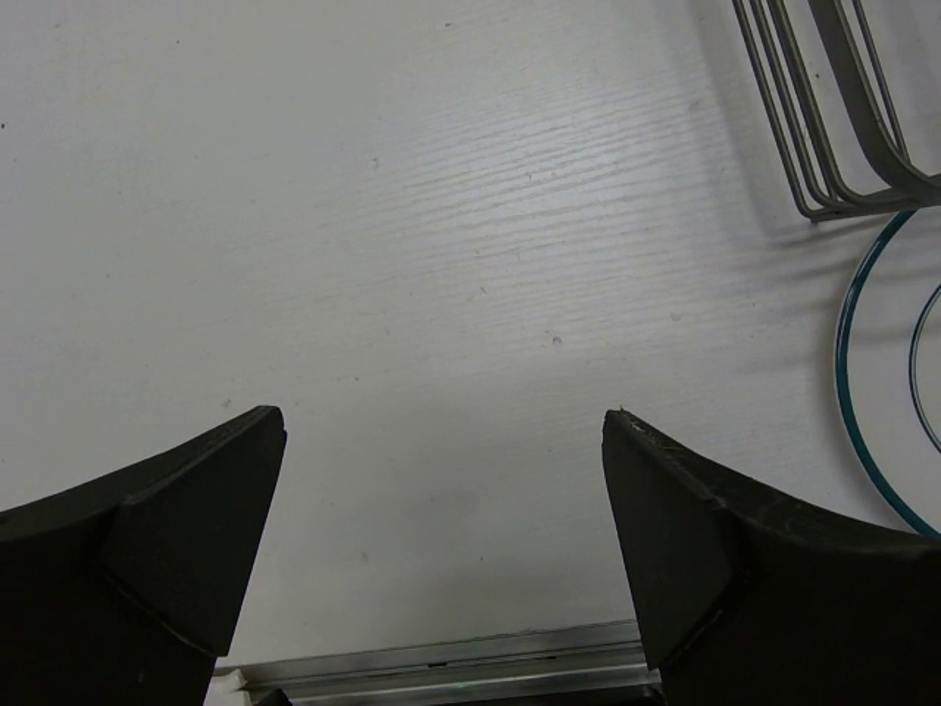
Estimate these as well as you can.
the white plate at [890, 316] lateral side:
Right
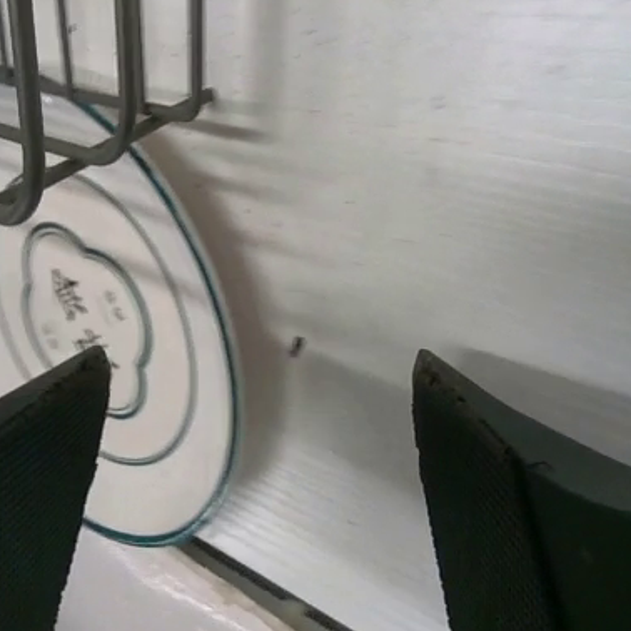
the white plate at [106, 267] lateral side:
Left
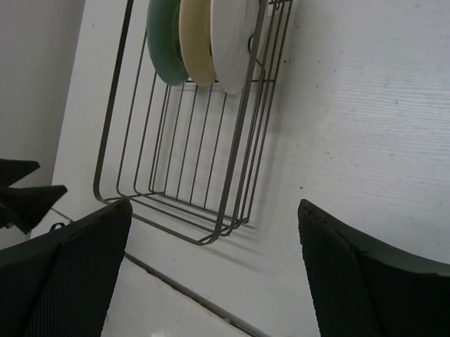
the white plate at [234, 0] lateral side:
Right
